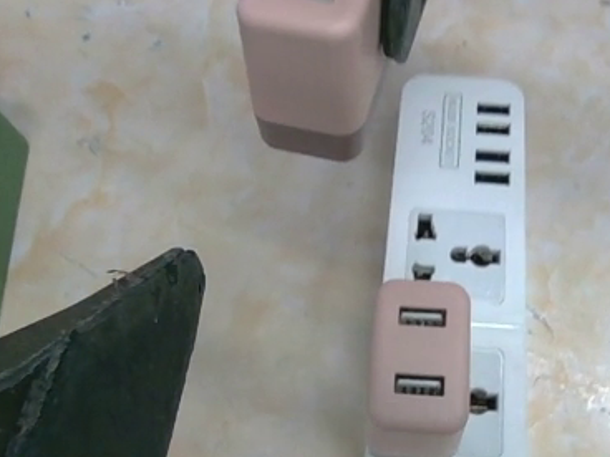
What's the depth to the surface at [42, 22] in m? Round it. Digits only.
0.35
Would the surface at [430, 423] be farther from the viewpoint than the surface at [312, 192]? Return a boolean.
false
If I'm looking through this camera, how far away is the surface at [146, 237] in m? Round it. Digits only.
0.30
the depth at the surface at [275, 67] in m? Round it. Digits only.
0.15
distance from camera to the surface at [441, 45] in m? Round it. Digits only.
0.32
Roughly how far is the surface at [441, 45] from the surface at [146, 237] in the actual scene in m? Round it. Digits only.
0.16
